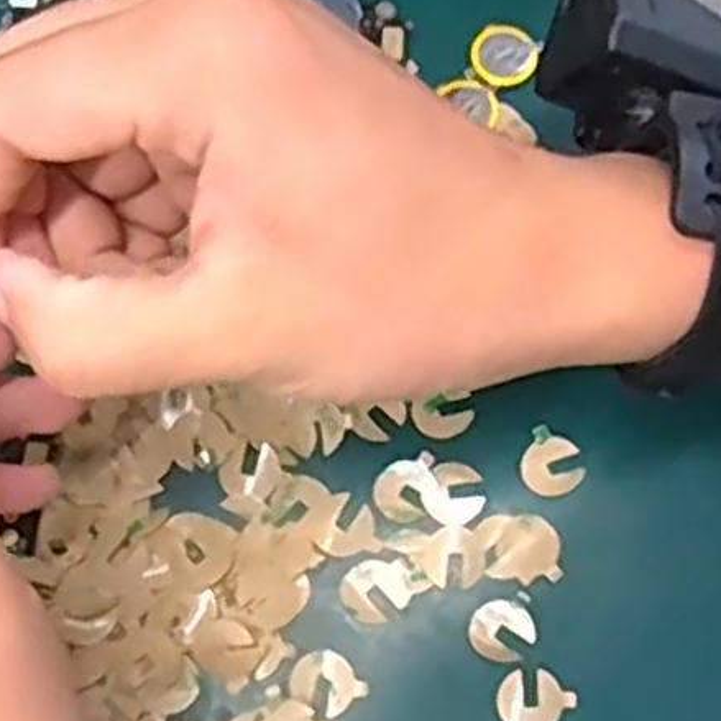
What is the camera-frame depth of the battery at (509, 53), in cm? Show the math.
Opposite edges: (468, 57), (539, 57)
Physical size parallel to the image plane ≈ 2.1 cm
Apparent size = 539 − 468 = 71 px
Focal length ≈ 1160 px
Depth = focal length × physical size ÷ apparent size = 1160 × 2.1 ÷ 71 = 34.3 cm
